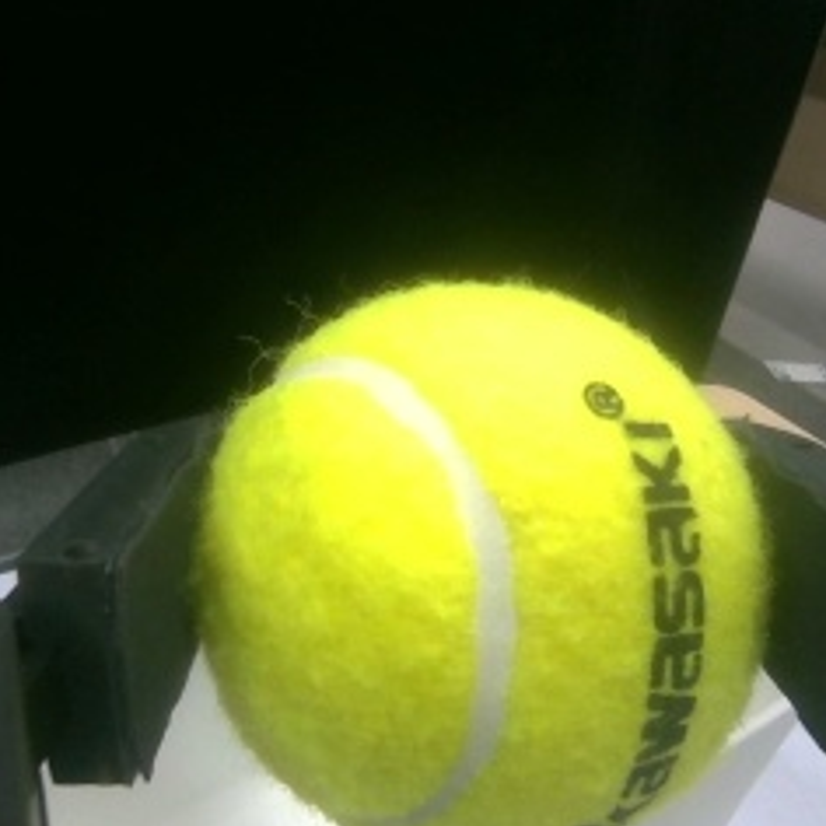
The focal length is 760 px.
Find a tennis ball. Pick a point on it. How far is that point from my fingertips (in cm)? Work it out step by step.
Where the fingertips would meet: pixel (457, 456), depth ≈ 11.2 cm
Tennis ball: pixel (477, 572), depth ≈ 6.4 cm
Forward = object depth − fingertip depth = 6.4 − 11.2 = -4.8 cm
Right of the fingertips ≈ -0.2 cm
Down from the fingertips ≈ 0.7 cm
Distance = √(forward² + right² + down²) = √((-4.8)² + (-0.2)² + 0.7²) = 4.9 cm
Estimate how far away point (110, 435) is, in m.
1.163
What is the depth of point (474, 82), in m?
1.068
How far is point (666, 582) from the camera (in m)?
0.069
